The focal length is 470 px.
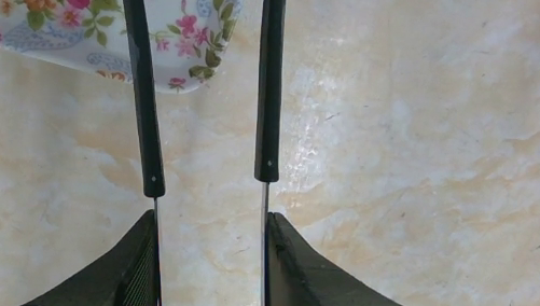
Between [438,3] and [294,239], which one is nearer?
[294,239]

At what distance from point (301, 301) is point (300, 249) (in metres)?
0.03

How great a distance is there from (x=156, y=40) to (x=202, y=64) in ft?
0.08

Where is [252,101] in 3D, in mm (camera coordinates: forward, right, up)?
(257, -10, 28)

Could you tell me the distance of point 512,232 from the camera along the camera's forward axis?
34.9 centimetres

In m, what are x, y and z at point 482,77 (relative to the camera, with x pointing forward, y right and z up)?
(0.291, 0.124, 0.045)

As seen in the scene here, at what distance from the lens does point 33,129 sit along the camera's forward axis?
22.9 centimetres

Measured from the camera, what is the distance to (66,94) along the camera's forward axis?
227 millimetres

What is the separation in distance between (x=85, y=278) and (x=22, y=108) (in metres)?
0.17

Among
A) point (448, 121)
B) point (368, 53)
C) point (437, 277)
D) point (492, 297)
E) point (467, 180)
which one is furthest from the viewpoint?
point (492, 297)

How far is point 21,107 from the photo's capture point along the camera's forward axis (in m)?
0.22

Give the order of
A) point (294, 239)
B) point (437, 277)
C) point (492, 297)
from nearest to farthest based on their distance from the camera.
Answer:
point (294, 239)
point (437, 277)
point (492, 297)

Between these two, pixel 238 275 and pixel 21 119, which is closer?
pixel 21 119

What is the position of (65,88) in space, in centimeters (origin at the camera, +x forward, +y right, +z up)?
(22.6, -10.4, 3.3)

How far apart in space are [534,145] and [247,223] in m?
0.19

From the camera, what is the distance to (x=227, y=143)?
10.34 inches

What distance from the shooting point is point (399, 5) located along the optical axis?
0.852 feet

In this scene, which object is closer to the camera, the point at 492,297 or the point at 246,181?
the point at 246,181

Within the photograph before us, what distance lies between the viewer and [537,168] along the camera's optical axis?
0.33 m

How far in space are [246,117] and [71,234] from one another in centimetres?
12.1

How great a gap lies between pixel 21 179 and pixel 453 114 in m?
0.25

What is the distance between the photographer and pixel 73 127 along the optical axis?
23.4 centimetres

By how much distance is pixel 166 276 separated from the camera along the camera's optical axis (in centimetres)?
28.5
